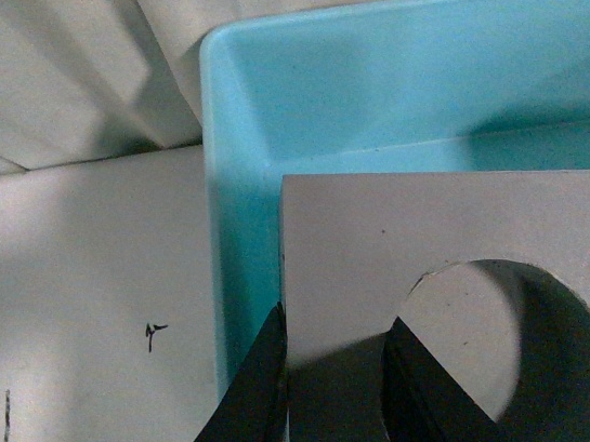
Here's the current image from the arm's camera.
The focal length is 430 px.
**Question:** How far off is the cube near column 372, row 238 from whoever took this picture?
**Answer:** 96 millimetres.

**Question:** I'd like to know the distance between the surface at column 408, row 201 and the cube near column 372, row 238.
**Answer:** 12 millimetres.

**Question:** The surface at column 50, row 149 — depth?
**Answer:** 243 millimetres.

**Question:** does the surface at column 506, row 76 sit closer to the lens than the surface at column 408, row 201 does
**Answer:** Nope.

